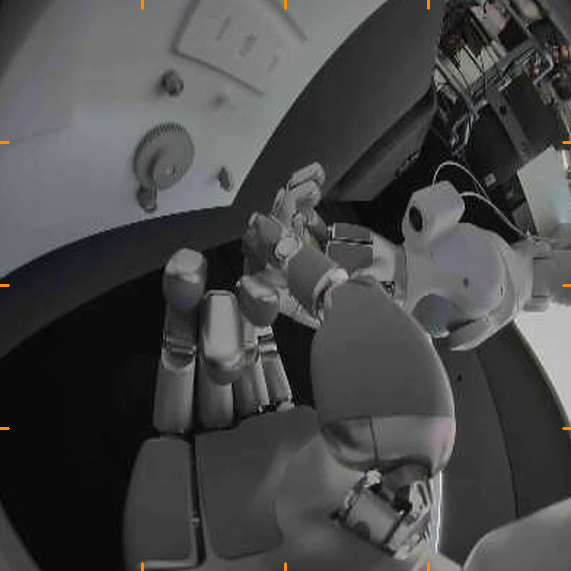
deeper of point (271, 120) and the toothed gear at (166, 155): point (271, 120)
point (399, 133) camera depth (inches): 28.0
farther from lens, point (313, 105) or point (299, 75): point (313, 105)
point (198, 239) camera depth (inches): 14.5
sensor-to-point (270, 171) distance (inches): 13.7
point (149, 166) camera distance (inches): 5.8
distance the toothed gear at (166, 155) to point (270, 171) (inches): 9.0
